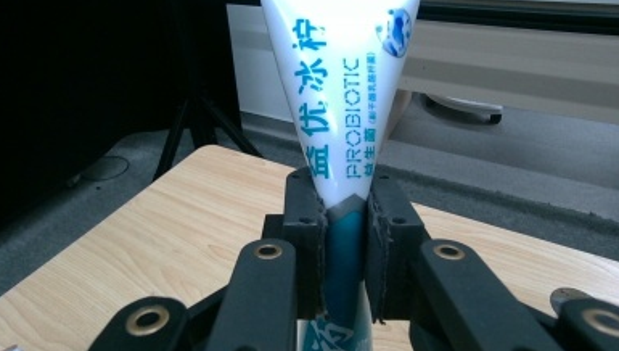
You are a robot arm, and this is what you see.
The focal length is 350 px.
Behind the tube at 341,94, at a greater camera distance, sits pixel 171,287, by 30.3 centimetres.
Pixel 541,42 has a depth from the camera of 112.1 centimetres.
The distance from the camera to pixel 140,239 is 44.2 centimetres.
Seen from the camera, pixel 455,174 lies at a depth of 149.6 centimetres.
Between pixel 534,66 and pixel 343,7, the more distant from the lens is pixel 534,66.
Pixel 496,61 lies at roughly 121.3 centimetres from the camera.
